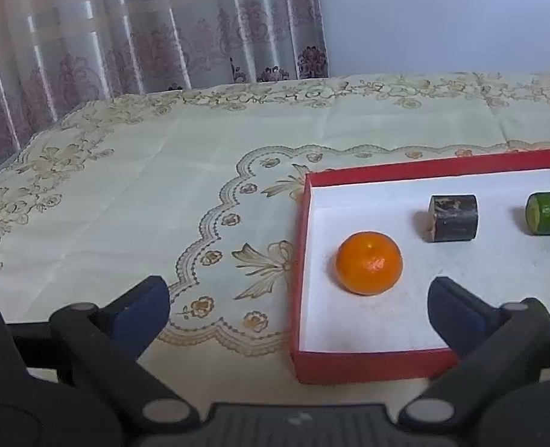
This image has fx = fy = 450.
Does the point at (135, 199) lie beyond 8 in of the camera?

Yes

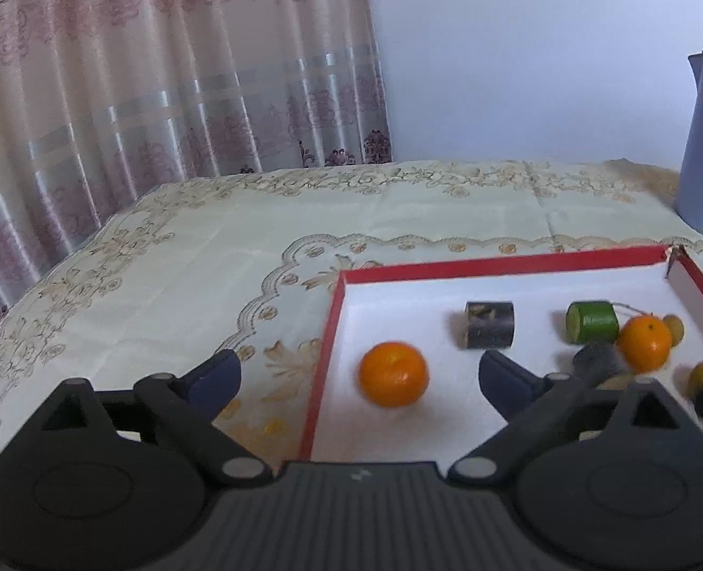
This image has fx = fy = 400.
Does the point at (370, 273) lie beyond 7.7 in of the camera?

Yes

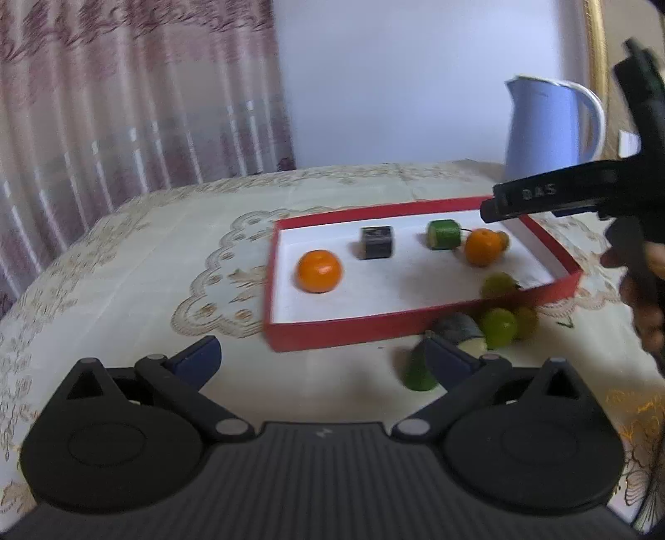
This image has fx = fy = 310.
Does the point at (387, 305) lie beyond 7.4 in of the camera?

Yes

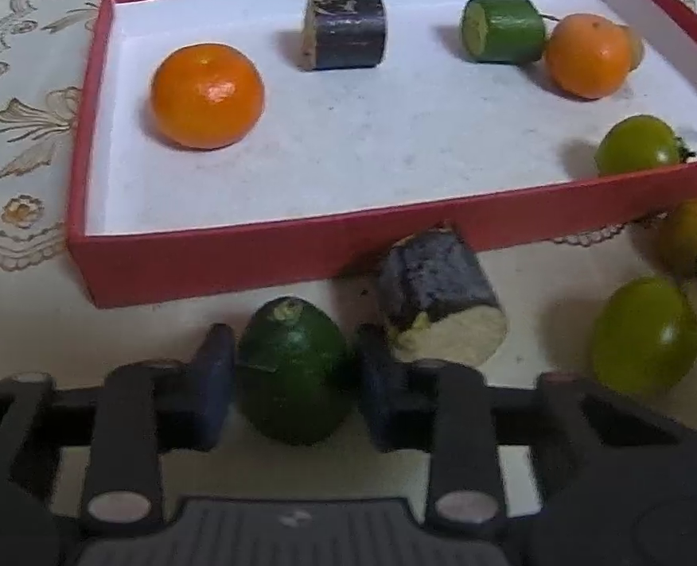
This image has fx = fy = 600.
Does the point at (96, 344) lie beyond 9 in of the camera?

No

